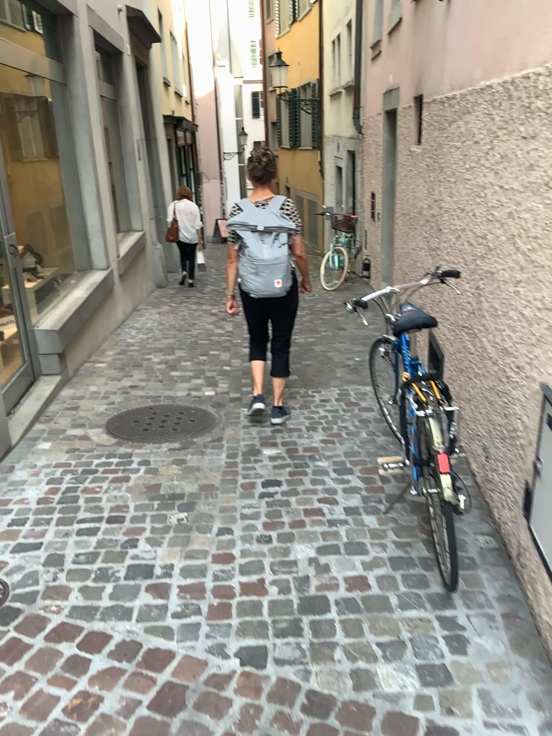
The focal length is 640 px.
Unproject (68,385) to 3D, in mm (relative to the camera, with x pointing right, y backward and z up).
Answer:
(-1480, -4546, -125)

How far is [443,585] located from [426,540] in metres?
0.28

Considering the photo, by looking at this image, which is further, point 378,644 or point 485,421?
point 485,421

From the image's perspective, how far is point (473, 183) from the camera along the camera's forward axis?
293 cm

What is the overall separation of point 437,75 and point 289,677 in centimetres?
339

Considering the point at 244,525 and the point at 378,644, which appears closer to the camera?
the point at 378,644

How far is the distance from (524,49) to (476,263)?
3.26 ft

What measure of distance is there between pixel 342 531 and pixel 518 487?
2.45 ft

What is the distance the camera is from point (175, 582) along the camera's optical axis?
2291 millimetres

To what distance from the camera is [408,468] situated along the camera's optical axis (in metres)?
2.41

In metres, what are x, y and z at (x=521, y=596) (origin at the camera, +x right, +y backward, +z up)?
(0.84, -2.20, -0.79)

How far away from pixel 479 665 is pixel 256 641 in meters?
0.67

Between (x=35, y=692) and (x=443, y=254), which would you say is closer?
(x=35, y=692)

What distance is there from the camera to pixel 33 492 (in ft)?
9.67

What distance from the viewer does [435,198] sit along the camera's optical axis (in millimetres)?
3997

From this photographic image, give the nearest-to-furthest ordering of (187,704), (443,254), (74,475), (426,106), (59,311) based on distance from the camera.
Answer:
(187,704), (74,475), (443,254), (426,106), (59,311)

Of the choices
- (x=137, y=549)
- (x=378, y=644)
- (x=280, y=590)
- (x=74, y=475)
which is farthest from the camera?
(x=74, y=475)

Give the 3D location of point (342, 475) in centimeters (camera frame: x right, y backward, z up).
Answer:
(33, -314, -53)

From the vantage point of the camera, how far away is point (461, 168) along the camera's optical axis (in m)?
3.17

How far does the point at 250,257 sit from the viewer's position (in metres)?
3.48

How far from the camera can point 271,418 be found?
389cm

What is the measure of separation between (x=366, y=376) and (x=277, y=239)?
1.49 m

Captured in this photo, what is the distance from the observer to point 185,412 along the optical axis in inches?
158
